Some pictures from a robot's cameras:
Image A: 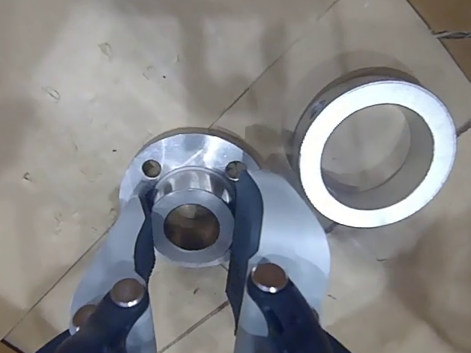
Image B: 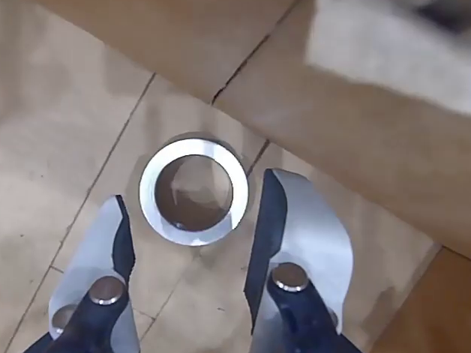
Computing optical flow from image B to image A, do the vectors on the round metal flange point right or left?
right
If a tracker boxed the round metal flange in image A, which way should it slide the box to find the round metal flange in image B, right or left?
left
